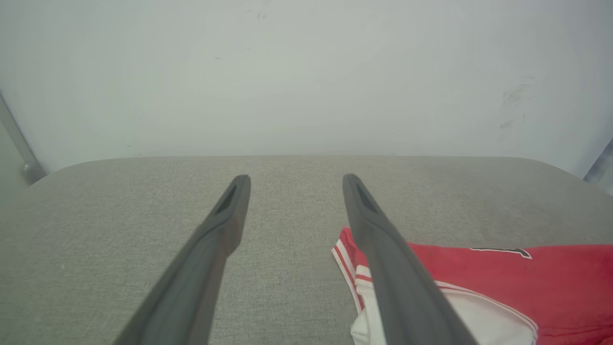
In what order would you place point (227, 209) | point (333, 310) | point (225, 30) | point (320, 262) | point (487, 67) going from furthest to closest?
point (487, 67)
point (225, 30)
point (320, 262)
point (333, 310)
point (227, 209)

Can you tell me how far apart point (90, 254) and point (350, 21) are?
2.061 ft

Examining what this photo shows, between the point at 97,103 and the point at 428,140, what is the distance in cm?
93.0

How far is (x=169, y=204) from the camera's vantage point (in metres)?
0.323

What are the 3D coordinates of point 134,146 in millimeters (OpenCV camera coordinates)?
(-481, -49, 654)

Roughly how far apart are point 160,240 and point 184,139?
452 mm

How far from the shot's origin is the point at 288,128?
66.2 centimetres

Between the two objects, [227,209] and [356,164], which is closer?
[227,209]

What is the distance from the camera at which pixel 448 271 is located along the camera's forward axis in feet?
0.807

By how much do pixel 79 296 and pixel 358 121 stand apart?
63.9 cm

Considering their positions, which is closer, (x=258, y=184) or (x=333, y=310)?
(x=333, y=310)

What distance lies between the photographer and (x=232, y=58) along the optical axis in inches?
22.12

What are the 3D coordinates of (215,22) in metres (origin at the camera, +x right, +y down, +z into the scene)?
(-0.201, -0.320, 0.523)

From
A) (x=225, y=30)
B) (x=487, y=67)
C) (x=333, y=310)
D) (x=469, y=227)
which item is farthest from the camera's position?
(x=487, y=67)

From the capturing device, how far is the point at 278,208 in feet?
1.063

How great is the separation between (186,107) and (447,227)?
0.628 metres

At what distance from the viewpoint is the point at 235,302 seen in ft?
0.703

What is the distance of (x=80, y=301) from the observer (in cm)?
20.2

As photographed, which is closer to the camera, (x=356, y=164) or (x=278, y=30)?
(x=356, y=164)

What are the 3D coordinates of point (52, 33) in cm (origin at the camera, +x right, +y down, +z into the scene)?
(-57.9, -30.1, 50.1)

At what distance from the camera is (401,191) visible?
14.69 inches

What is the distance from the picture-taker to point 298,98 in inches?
24.47

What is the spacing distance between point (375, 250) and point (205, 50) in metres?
0.616
